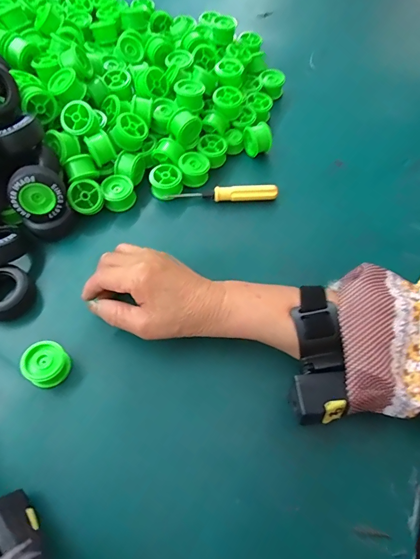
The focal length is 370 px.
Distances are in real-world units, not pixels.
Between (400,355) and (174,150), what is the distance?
0.295 meters

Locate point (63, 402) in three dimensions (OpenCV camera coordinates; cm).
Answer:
(-12.4, 10.4, 31.2)

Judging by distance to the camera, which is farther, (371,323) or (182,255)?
(182,255)

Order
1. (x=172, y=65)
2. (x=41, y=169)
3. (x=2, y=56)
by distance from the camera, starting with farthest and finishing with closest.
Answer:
(x=172, y=65)
(x=2, y=56)
(x=41, y=169)

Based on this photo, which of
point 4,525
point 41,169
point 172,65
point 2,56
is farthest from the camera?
point 172,65

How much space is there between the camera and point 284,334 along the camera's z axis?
29.5 centimetres

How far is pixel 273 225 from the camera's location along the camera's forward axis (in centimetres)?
42.4

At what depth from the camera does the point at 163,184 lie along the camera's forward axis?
0.388 meters

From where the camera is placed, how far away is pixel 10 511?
0.808 ft

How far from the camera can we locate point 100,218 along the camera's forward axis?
39.0 centimetres

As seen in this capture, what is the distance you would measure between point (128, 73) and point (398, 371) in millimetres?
411

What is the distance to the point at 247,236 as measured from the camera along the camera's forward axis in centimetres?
41.8

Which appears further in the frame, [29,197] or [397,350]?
[29,197]

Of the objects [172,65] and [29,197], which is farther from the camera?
[172,65]

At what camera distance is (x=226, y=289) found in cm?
30.9

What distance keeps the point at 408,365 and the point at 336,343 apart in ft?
0.174

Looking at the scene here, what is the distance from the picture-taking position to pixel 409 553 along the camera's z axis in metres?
0.259

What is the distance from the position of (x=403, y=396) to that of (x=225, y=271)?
0.210 meters

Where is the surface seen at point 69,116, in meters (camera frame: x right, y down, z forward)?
(-0.141, -0.164, 0.370)

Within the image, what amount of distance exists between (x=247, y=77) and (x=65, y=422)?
1.461 feet

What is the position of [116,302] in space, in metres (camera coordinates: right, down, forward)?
(-0.077, 0.018, 0.302)

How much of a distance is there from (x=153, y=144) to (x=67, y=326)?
8.65 inches

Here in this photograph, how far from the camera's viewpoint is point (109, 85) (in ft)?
1.368
